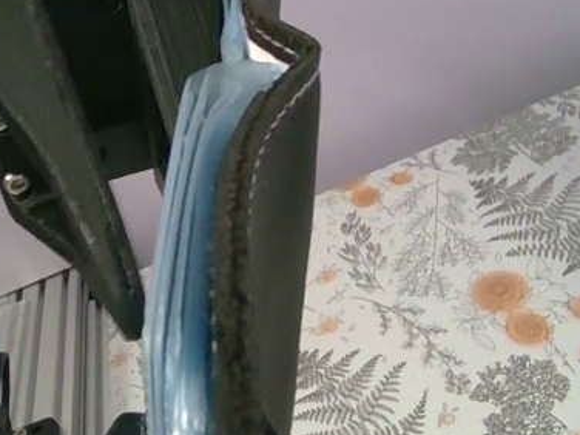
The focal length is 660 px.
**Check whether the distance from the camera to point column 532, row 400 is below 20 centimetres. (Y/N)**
N

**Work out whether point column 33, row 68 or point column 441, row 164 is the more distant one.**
That would be point column 441, row 164.

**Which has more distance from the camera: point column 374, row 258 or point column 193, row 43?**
That would be point column 374, row 258.

